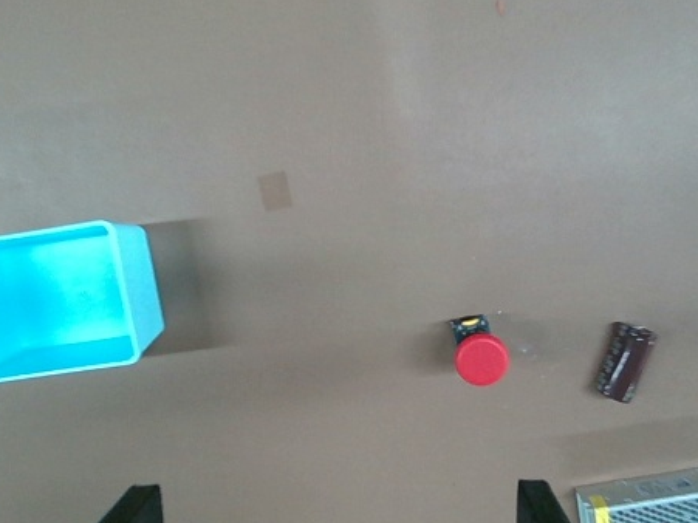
How far off are the gripper fingertips from the red button?
a) 485 mm
b) 162 mm
c) 841 mm
d) 280 mm
d
